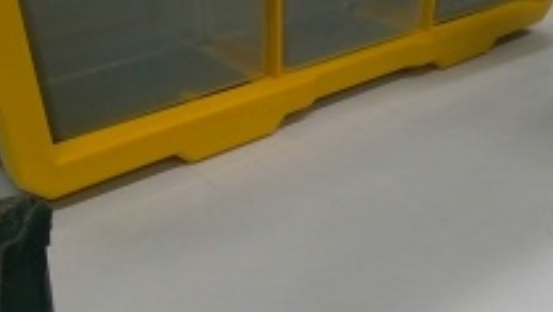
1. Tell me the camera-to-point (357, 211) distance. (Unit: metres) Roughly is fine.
around 0.24 m
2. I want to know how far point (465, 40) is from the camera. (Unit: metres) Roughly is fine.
around 0.38 m
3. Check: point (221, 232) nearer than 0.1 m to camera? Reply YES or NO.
NO
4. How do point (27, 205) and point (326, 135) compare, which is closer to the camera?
point (27, 205)
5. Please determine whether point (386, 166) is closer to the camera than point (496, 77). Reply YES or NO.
YES
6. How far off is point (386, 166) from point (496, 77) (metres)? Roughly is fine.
around 0.14 m
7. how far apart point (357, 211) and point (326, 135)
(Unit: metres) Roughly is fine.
around 0.07 m
